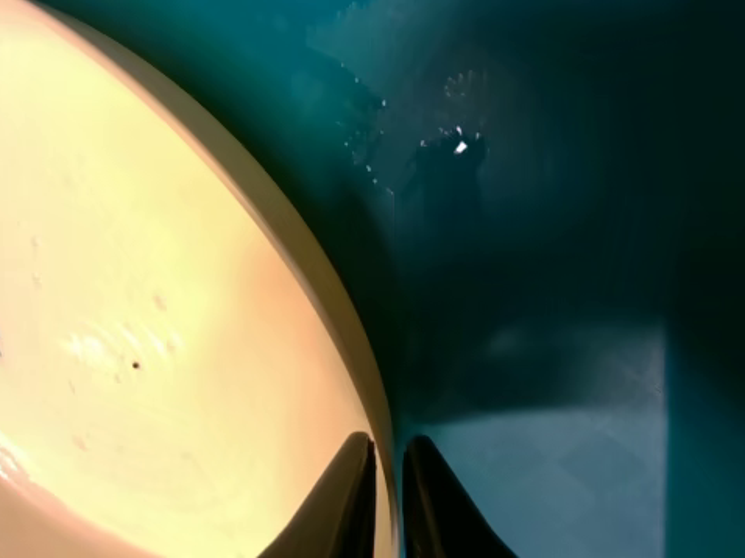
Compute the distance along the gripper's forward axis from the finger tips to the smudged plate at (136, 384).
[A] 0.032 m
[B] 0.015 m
[A] 0.032 m
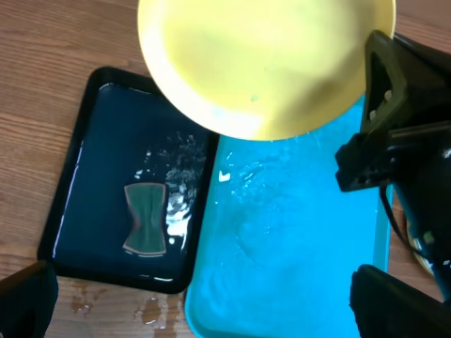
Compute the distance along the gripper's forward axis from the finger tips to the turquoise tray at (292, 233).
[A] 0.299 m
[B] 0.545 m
[A] 0.299 m
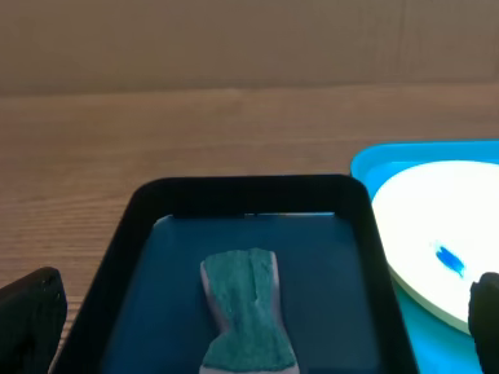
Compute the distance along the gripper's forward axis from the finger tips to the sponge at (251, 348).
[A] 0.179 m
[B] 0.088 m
[B] 0.088 m
